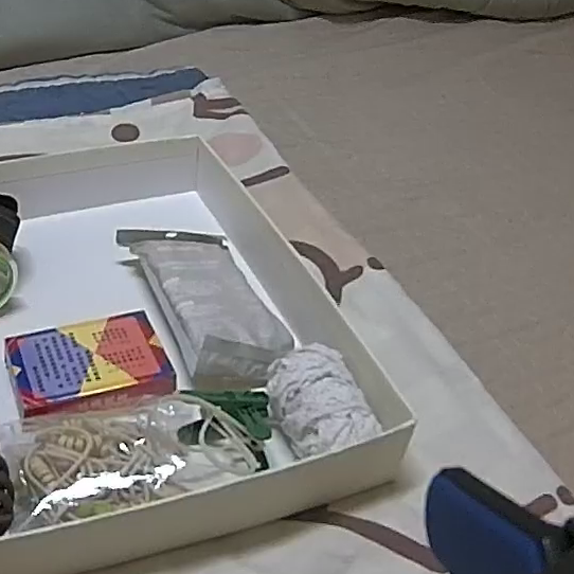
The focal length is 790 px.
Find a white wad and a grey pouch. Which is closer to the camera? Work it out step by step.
White wad: pixel (322, 398), depth ≈ 41.0 cm
Grey pouch: pixel (211, 298), depth ≈ 50.0 cm
Comparison: 41.0 < 50.0
Answer: white wad
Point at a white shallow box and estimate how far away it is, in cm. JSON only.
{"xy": [347, 336], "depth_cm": 44.8}
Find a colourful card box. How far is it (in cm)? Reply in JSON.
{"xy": [87, 373], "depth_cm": 44.8}
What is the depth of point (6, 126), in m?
0.693
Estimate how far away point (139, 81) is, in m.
0.790
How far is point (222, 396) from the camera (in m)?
0.436
